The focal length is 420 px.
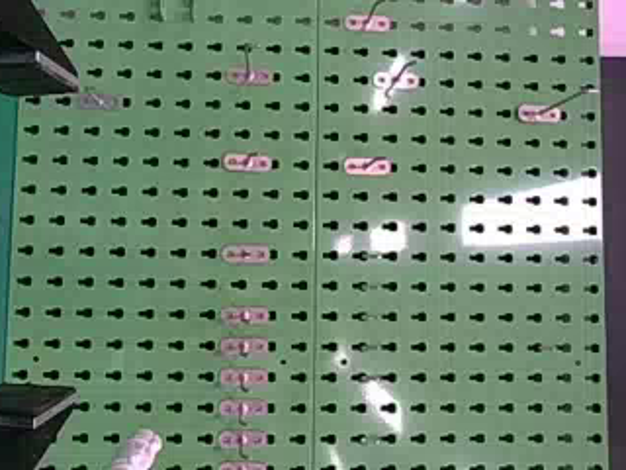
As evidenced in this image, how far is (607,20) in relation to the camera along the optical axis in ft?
2.77

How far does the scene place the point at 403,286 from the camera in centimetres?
72.2

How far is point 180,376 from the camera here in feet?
2.26

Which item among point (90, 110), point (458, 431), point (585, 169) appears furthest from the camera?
point (585, 169)

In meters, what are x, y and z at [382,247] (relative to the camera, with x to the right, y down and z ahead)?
(0.114, 0.022, 0.722)

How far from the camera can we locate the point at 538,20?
784 millimetres

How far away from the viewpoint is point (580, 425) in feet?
2.45

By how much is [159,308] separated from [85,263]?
142mm

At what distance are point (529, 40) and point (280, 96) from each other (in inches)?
17.83

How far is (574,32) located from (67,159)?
2.984 feet

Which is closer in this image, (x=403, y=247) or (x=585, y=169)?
(x=403, y=247)

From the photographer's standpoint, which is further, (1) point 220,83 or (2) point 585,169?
(2) point 585,169

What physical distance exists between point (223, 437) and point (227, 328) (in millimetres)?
176

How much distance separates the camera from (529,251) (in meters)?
0.75

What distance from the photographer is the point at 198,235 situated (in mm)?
684

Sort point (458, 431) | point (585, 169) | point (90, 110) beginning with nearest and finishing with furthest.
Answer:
point (90, 110) < point (458, 431) < point (585, 169)

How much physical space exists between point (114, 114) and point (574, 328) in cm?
85.8

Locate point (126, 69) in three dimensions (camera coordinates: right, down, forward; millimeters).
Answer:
(-315, -279, 684)

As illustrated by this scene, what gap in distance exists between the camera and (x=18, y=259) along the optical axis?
0.64m

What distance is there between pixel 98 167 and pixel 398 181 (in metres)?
0.50

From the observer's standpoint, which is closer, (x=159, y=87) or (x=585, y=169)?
(x=159, y=87)

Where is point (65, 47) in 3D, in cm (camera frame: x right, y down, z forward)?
(-41.8, -31.6, 67.5)

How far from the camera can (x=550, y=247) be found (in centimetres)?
76.0
